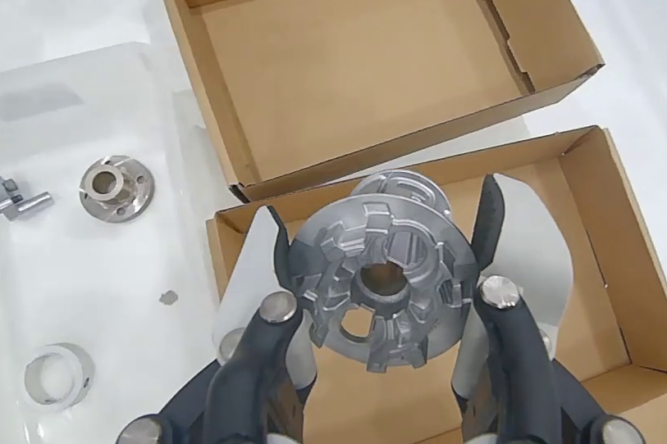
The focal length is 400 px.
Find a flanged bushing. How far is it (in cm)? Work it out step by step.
Position in the image: (117, 188)
Opposite edges: (116, 156), (116, 223)
Size in pixels = 223 - 156 = 67 px
True size: about 5.5 cm
Distance = focal length * true size / size in pixels = 400 * 5.5 / 67 = 32.8 cm
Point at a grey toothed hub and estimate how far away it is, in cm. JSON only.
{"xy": [383, 292], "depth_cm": 11.7}
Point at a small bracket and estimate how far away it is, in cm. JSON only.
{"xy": [8, 195], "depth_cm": 30.0}
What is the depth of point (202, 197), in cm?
33.1
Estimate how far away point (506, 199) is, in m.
0.106
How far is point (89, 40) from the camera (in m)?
0.352
